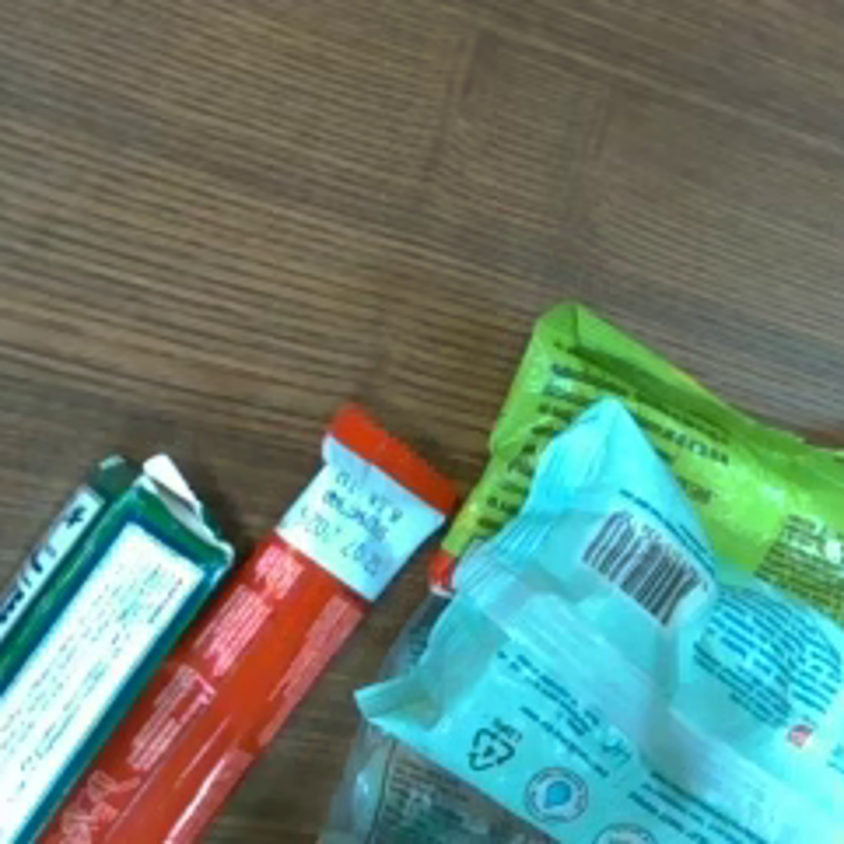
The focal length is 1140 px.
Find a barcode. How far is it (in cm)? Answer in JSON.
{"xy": [639, 558], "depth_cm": 22.7}
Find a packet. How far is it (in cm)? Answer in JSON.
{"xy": [239, 670], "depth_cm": 23.6}
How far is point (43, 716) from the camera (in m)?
0.201
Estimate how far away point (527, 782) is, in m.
0.231
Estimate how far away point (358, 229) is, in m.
0.250
